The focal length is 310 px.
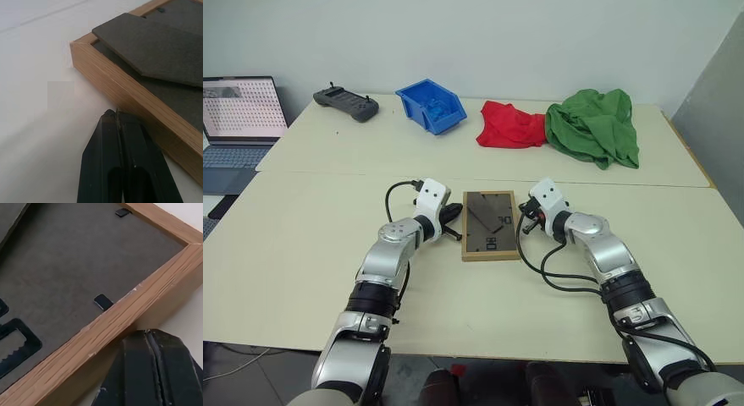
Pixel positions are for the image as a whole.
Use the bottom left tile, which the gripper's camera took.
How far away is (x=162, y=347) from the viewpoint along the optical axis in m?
0.07

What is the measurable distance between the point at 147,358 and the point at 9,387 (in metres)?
0.04

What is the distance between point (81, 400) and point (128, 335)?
0.03 meters

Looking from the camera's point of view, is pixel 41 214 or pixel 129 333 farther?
pixel 41 214

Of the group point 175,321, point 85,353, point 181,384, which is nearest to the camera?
point 181,384

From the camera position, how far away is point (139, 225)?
12.7 cm

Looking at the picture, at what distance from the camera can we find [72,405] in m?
0.10

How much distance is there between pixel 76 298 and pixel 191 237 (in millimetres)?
50

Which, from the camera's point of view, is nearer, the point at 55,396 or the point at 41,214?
the point at 55,396

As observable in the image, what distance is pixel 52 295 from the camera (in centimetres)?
10.7

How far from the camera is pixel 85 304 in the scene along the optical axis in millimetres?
104

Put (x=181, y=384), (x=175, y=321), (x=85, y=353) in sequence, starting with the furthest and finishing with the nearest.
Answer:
(x=175, y=321)
(x=85, y=353)
(x=181, y=384)

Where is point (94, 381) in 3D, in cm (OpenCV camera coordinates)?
(-0.2, 2.5, 9.9)

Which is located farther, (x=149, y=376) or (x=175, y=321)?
(x=175, y=321)

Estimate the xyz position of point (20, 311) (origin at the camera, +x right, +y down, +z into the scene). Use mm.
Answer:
(-27, 3, 104)

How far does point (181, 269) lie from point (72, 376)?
54mm

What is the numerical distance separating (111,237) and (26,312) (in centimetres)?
4.6

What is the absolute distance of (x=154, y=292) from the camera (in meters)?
0.10

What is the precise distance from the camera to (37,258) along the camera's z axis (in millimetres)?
119

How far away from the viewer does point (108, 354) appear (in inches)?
3.74

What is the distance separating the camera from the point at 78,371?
0.09 meters

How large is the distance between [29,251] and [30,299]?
0.94 inches

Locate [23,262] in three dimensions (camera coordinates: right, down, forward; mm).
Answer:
(-29, -16, 118)
